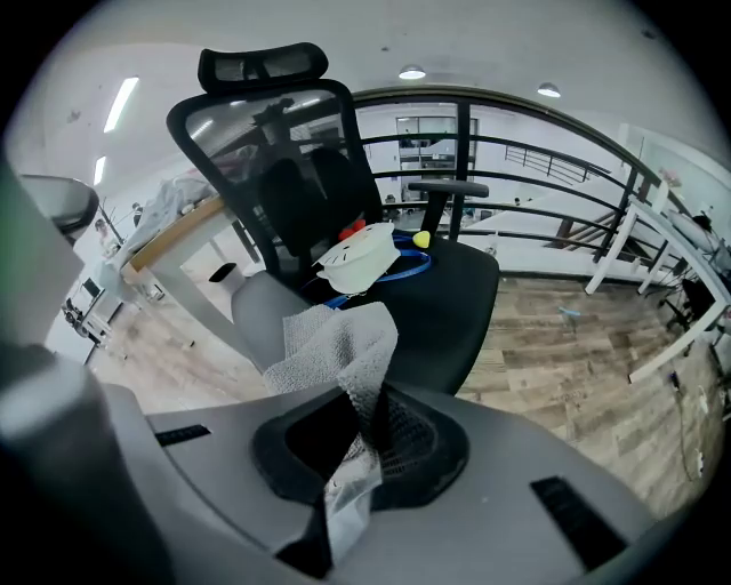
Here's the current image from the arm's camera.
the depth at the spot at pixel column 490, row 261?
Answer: about 0.443 metres
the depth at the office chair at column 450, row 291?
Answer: about 0.391 metres
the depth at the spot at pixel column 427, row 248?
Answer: about 0.505 metres
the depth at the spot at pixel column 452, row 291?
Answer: about 0.390 metres
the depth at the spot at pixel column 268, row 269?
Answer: about 0.372 metres
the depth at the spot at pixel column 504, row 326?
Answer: about 0.757 metres
